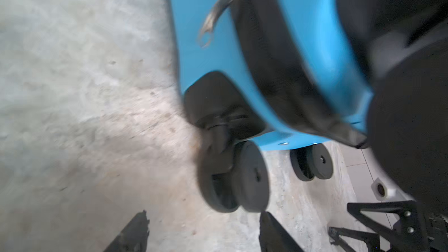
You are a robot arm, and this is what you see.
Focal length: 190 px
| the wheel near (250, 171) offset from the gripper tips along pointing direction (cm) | 6.2 |
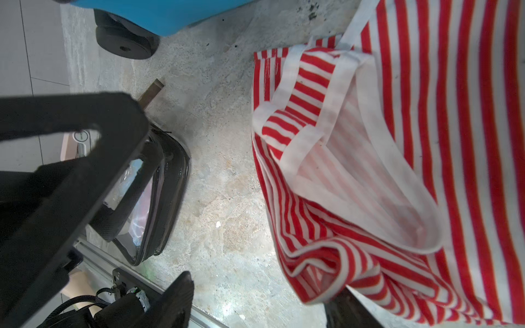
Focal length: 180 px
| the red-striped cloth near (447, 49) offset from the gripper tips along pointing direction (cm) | 7.4 |
